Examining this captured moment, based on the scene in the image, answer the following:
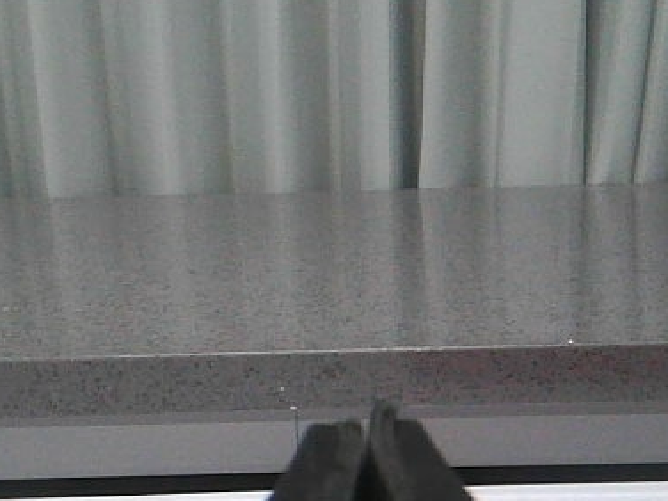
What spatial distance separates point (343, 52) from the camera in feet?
3.469

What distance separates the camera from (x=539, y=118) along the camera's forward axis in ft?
3.428

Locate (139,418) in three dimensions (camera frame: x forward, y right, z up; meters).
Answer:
(0.563, -0.125, -0.108)

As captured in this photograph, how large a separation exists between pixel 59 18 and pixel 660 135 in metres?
0.734

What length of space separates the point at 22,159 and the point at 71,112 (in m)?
0.104

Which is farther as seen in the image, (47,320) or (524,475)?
(47,320)

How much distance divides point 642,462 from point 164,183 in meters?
0.713

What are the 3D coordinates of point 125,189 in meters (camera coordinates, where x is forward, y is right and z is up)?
(1.142, -0.270, 0.079)

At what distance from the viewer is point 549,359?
0.541 m

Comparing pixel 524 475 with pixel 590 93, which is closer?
pixel 524 475

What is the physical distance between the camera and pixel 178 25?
3.470ft

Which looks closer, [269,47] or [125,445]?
[125,445]

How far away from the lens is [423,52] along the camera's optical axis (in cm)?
104.0

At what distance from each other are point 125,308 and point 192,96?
49.1 cm

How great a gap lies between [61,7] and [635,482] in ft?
2.786

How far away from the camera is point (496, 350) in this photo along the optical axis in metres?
0.540

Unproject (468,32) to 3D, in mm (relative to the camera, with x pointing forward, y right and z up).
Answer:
(1028, 158, 255)

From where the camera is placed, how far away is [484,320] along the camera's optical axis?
59.5 cm

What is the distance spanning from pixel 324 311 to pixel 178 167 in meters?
0.526

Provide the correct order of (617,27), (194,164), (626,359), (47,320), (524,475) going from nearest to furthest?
(626,359) < (524,475) < (47,320) < (617,27) < (194,164)

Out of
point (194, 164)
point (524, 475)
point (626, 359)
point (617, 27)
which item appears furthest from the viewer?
point (194, 164)

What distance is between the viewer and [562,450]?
56.8 centimetres

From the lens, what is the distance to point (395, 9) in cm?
103.3
